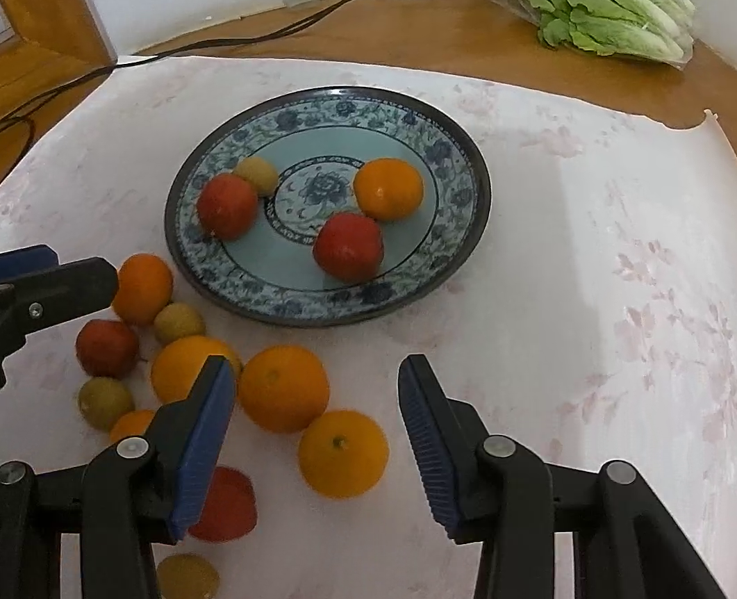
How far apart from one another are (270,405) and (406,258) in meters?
0.095

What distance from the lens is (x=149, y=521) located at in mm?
62

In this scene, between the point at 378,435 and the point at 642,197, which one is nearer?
the point at 378,435

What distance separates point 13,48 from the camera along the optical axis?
297 mm

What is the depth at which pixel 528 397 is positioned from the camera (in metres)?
0.173

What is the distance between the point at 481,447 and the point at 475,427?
11 mm

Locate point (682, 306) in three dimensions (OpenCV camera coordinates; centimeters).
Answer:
(16.9, 0.8, 18.4)

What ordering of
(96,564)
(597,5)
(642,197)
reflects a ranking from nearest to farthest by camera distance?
(96,564), (642,197), (597,5)

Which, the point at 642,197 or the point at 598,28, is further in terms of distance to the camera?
the point at 598,28

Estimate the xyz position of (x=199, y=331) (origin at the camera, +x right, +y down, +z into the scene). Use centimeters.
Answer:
(-7.5, 1.6, 18.2)

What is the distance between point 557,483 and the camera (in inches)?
3.03

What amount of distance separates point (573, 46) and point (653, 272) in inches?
10.54

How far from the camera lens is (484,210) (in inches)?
7.96

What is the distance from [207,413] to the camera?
9.1 centimetres

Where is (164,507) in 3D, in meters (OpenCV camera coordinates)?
(-0.035, 0.039, 0.065)

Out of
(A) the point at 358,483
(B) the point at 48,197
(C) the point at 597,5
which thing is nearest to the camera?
(A) the point at 358,483

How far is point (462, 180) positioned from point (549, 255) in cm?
6.1

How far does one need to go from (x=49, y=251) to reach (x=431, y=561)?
20.6cm

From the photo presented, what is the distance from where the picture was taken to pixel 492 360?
0.182m

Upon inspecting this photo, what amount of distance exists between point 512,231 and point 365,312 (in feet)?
0.311

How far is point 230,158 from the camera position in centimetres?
24.5

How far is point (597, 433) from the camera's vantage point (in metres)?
0.161

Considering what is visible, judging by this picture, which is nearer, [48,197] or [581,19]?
[48,197]
